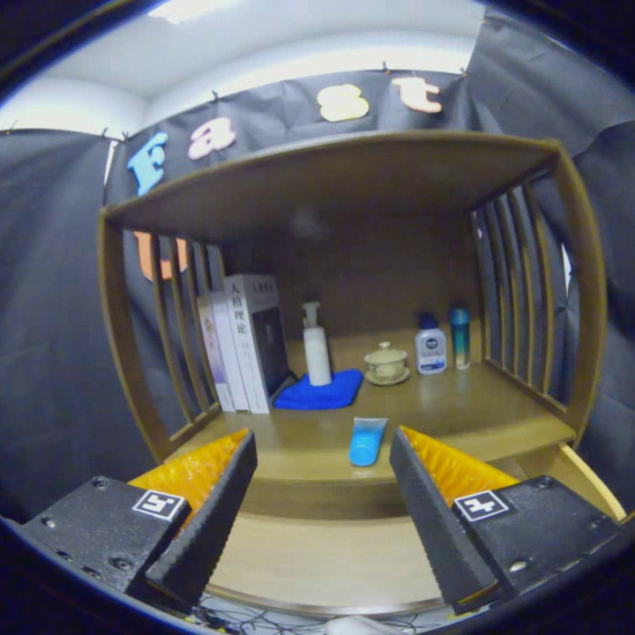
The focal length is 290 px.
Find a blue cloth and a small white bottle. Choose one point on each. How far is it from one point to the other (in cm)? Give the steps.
Blue cloth: pixel (304, 398), depth ≈ 46.7 cm
Small white bottle: pixel (429, 338), depth ≈ 51.3 cm
Difference in the image plane ≈ 25.8 cm
Depth difference = 51.3 − 46.7 = 4.6 cm
Straight-line distance = √(difference in the image plane² + depth difference²) = √(25.8² + 4.6²) = 26.2 cm
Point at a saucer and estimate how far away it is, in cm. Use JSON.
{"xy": [378, 382], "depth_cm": 51.0}
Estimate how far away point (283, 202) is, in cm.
38.8
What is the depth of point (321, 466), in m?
0.283
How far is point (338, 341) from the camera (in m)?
0.565
